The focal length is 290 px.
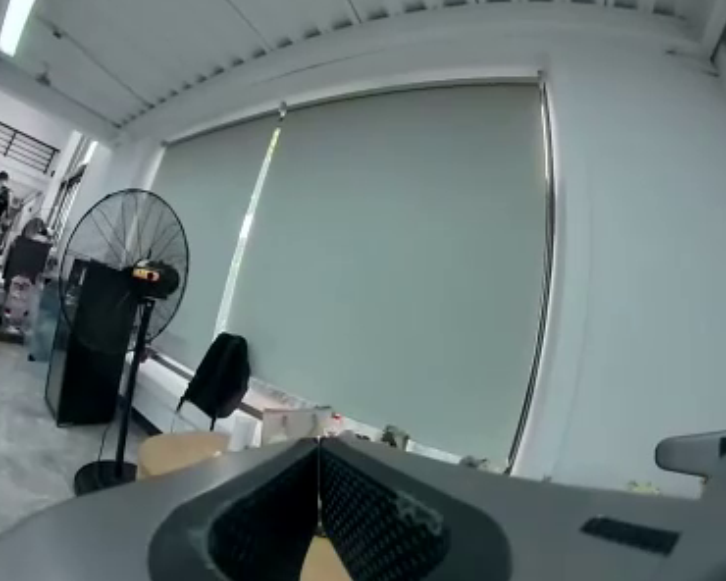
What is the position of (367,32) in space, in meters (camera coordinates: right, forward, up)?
(0.091, 1.620, 1.688)

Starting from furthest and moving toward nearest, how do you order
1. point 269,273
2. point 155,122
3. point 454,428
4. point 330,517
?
point 155,122 → point 269,273 → point 454,428 → point 330,517

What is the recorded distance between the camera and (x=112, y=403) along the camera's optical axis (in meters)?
1.475

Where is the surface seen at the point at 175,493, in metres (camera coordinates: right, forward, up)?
(-0.047, 0.059, -0.054)

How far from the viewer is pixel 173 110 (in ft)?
8.101

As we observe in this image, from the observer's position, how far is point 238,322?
5.758 feet

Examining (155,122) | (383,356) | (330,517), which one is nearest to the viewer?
(330,517)

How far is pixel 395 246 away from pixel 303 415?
0.938 metres

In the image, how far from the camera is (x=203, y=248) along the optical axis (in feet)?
6.720

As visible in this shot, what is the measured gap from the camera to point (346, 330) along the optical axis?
1.497 m

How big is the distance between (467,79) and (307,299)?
5.234 ft

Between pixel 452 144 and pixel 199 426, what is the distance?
2102mm

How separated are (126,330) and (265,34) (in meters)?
2.250

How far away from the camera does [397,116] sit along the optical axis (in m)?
1.705

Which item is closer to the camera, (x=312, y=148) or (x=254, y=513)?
(x=254, y=513)

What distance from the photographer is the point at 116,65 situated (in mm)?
1886

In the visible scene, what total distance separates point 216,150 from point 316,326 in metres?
1.949

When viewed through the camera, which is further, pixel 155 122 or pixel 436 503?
pixel 155 122

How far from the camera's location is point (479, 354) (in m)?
1.264

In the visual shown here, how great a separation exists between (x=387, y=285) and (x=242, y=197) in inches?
52.01

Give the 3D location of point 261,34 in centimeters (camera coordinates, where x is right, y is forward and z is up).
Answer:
(-67.7, 174.2, 192.8)

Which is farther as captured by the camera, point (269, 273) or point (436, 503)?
point (269, 273)

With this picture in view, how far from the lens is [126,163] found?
2732mm
